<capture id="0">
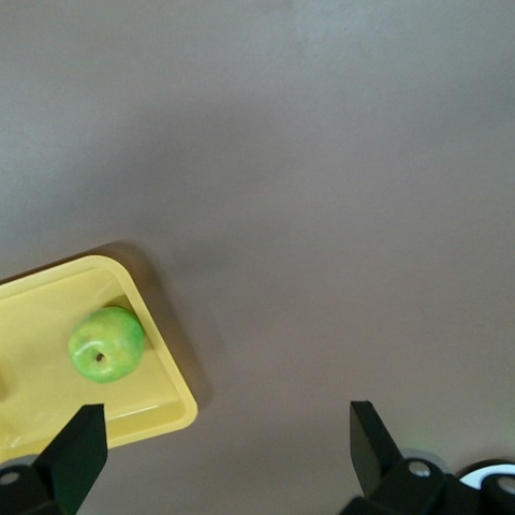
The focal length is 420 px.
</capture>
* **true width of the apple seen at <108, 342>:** 8.2 cm
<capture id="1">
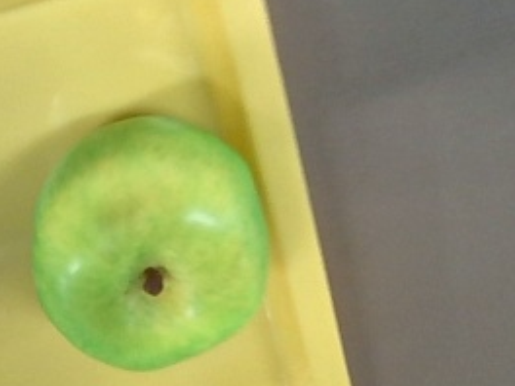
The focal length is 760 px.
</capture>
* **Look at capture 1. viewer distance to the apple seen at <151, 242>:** 22.5 cm
